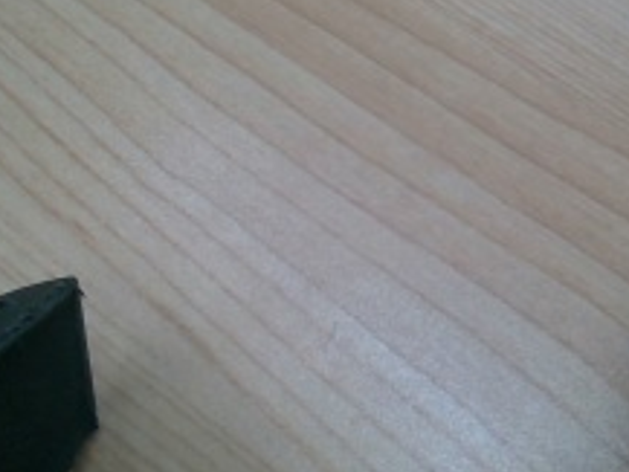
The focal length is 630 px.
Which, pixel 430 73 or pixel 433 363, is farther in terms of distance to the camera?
pixel 430 73

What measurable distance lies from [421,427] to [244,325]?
0.03m

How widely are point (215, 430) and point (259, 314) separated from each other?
0.02 m

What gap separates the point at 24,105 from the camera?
12.9 centimetres

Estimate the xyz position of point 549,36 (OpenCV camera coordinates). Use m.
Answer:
(0.050, -0.042, 0.133)

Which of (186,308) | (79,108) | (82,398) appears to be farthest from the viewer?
(79,108)

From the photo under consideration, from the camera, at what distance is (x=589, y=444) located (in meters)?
0.09

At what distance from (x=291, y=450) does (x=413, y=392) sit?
2.1cm

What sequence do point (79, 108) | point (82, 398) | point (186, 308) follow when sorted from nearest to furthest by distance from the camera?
point (82, 398) → point (186, 308) → point (79, 108)

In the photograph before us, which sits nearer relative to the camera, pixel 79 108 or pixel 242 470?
pixel 242 470

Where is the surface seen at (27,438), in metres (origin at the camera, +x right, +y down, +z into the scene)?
(-0.033, 0.023, 0.072)

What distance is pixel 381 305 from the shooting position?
106mm

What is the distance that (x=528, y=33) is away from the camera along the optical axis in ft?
0.44

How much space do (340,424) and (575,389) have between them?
0.124 feet

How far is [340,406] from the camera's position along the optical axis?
3.87 inches

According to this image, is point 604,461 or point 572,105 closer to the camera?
point 604,461

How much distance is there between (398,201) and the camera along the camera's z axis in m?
0.12

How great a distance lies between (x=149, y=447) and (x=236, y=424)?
0.045 feet

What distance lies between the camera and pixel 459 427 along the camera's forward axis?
0.10 m

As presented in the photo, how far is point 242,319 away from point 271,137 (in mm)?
37

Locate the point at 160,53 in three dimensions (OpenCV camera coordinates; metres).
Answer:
(-0.032, -0.038, 0.134)

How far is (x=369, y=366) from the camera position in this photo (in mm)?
101

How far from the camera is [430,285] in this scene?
10.7cm
